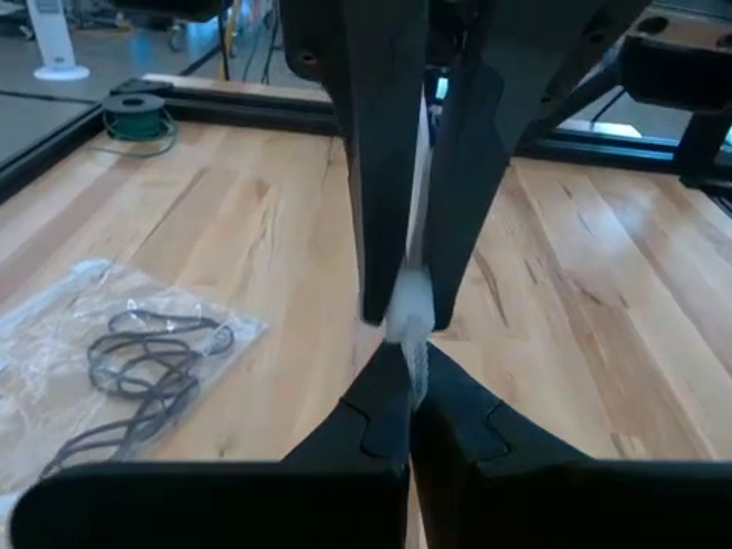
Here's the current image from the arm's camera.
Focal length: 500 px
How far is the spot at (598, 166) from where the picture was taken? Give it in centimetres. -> Relative to the camera, the spot at (598, 166) sits at a depth of 63 centimetres.
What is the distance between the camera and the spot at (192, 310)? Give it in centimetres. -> From the lens, the spot at (192, 310) is about 34 centimetres away.
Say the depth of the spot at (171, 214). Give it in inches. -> From the viewpoint of this photo, the spot at (171, 214) is 17 inches away.
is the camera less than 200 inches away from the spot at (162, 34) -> yes
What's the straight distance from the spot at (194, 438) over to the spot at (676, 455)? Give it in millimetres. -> The segment joining the spot at (194, 438) and the spot at (676, 455) has a length of 270 millimetres.
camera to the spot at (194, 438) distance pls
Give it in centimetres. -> The depth of the spot at (194, 438) is 26 centimetres.
